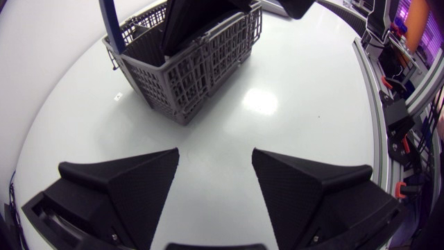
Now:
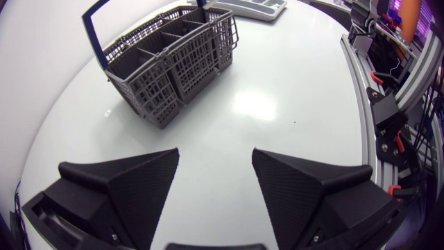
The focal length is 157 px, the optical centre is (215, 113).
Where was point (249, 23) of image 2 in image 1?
[268, 17]
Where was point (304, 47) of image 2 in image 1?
[322, 46]
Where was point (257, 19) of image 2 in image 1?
[274, 13]
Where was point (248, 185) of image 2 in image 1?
hidden
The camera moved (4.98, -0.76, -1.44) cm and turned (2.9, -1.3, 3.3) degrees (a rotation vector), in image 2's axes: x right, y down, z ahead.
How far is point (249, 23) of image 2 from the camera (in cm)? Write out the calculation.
Same point in image 1: (268, 17)
Lens distortion: too large to triangulate
Depth by eye ≈ 44.4 cm
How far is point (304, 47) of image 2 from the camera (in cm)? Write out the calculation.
Same point in image 1: (322, 46)
Lens distortion: too large to triangulate
Depth by eye ≈ 35.1 cm
